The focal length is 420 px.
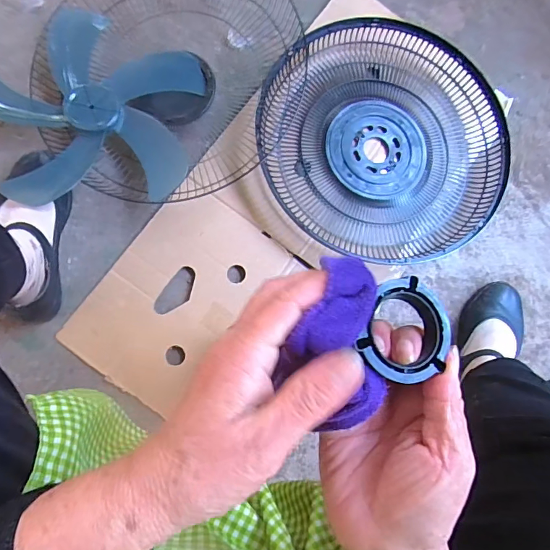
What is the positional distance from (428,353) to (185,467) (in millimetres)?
132

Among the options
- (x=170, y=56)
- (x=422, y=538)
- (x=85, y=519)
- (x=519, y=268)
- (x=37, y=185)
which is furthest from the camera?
(x=519, y=268)

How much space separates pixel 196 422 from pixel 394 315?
1.783 feet

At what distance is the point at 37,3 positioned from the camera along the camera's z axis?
666 millimetres

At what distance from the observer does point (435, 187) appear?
2.343 feet

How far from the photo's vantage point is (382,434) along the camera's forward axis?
0.776ft

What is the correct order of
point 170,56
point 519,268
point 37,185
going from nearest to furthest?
point 37,185 → point 170,56 → point 519,268

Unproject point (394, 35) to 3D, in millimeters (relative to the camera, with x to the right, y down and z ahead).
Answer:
(204, -408, 718)

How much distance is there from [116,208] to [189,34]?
0.32 meters

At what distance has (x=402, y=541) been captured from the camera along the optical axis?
0.21 meters

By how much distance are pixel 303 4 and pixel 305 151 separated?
0.903 feet

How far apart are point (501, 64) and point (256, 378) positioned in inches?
33.66

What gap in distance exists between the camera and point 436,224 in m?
0.69

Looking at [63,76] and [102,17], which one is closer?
[63,76]

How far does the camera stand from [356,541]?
0.22 metres

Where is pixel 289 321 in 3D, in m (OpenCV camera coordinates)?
(0.007, 0.022, 0.203)

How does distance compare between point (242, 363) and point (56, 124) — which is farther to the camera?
point (56, 124)

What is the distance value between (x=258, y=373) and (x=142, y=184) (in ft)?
1.66

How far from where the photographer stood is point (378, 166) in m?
0.70

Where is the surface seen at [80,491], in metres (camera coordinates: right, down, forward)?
(-0.089, 0.099, 0.193)

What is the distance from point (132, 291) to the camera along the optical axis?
0.60 meters

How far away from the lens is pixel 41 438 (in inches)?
12.04

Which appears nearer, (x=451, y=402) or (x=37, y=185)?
(x=451, y=402)
